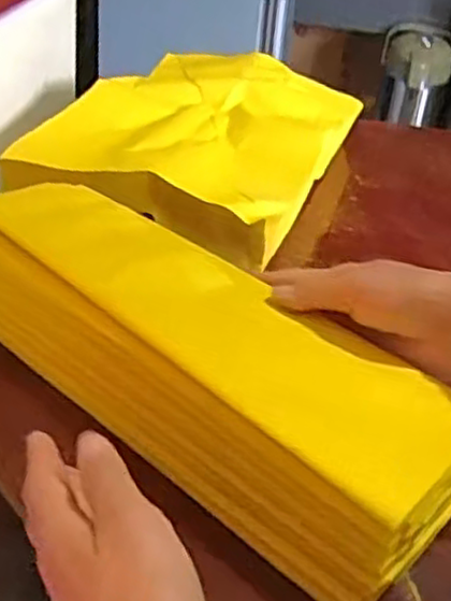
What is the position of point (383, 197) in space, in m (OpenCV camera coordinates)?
(0.166, -0.109, 0.795)

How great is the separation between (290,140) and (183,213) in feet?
0.614

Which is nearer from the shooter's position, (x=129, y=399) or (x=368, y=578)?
(x=368, y=578)

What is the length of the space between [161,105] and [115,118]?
0.207 feet

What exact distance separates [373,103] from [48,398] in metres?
2.043

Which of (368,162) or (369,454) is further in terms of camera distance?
(368,162)

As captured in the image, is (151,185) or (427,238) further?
(427,238)

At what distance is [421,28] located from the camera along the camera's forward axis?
6.601 ft

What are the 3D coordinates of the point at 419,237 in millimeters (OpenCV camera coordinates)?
(191, -63, 751)

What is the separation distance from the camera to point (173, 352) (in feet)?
1.379

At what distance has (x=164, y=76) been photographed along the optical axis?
0.881 meters

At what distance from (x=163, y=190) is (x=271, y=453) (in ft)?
0.962

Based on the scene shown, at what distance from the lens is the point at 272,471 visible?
39.4 cm

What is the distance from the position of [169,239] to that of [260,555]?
0.716 feet

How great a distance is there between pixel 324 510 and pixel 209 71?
0.620 m

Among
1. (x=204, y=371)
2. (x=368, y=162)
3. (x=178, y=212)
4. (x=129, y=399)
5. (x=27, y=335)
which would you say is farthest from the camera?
(x=368, y=162)

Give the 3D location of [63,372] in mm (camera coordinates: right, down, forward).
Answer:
(-103, 45, 487)

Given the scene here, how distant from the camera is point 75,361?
477 mm

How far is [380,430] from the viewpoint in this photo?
1.287 feet

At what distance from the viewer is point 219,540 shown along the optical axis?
417 millimetres

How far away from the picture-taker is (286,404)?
39.7 cm

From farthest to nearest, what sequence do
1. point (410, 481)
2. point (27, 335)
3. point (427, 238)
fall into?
point (427, 238) → point (27, 335) → point (410, 481)

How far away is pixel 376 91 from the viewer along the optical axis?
91.28 inches
